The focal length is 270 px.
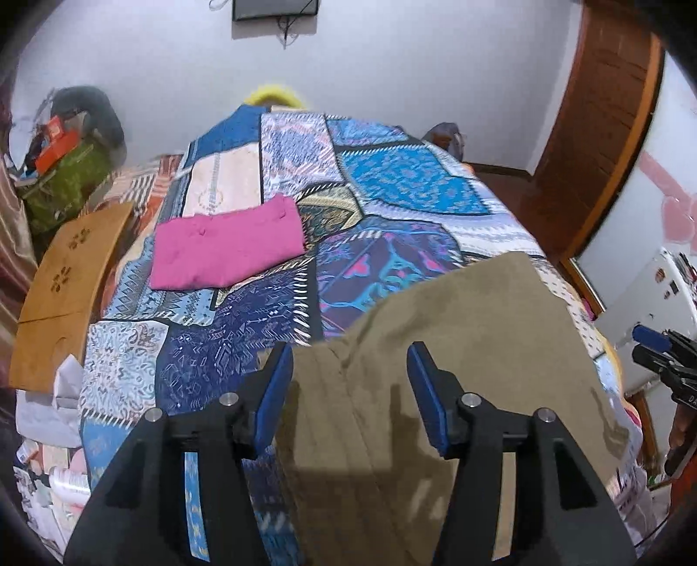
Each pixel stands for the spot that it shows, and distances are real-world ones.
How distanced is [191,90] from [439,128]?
4.680ft

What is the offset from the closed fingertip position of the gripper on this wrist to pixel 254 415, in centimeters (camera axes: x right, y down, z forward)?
(-2.9, 0.6, -6.1)

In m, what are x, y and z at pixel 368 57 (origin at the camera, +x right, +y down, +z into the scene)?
(0.100, -1.178, 1.038)

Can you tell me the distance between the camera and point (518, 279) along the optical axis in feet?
1.011

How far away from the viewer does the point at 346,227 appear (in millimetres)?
363

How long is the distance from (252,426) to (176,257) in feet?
1.330

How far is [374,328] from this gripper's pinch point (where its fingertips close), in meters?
0.074

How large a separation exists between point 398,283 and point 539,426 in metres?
0.229

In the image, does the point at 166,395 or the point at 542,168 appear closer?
the point at 166,395

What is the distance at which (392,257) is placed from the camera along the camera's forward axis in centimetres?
30.7

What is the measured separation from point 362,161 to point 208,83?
111.1cm

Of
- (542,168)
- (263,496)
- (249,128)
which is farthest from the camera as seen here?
(542,168)

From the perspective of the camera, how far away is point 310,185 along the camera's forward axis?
0.461m

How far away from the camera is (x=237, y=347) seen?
229 mm

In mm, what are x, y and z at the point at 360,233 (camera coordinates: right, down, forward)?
(13, -59, 322)

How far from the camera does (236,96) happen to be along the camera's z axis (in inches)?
40.96

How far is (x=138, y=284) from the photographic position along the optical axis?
0.313 m

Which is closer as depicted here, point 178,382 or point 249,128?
point 178,382

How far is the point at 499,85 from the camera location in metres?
1.232

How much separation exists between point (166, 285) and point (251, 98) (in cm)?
122.0

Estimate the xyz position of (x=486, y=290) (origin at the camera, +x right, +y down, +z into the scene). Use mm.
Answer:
(155, 10, 276)

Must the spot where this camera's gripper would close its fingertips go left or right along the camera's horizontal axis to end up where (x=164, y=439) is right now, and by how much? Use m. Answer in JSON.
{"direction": "left", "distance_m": 0.052}

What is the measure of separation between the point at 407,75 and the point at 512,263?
1.408 metres

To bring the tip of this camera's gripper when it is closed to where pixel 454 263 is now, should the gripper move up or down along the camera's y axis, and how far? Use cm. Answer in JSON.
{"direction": "up", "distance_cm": 5.8}

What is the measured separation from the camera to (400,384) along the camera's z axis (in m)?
0.168

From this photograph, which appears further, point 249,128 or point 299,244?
point 249,128

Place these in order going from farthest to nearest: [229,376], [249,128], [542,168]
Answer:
[542,168] > [249,128] > [229,376]
